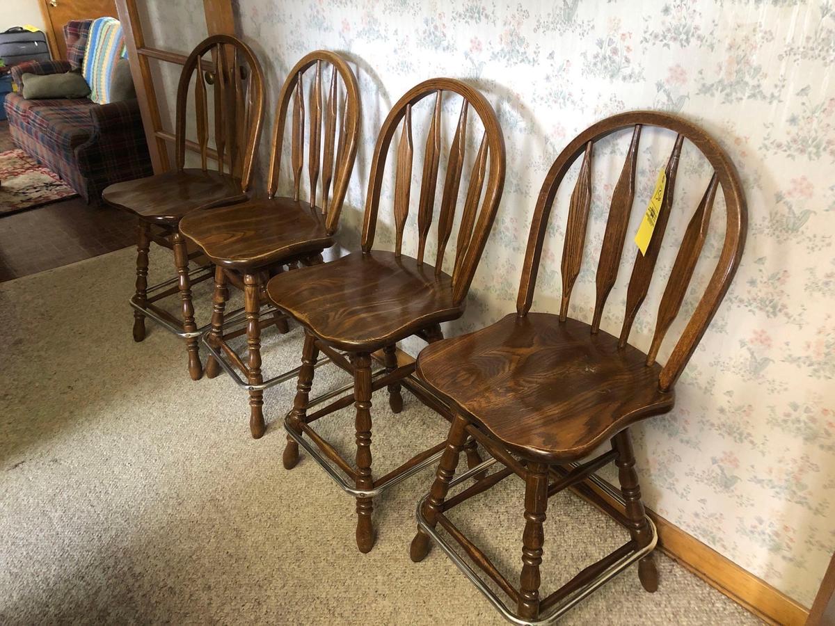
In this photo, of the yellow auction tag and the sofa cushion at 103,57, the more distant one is the sofa cushion.
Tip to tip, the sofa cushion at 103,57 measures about 0.4 m.
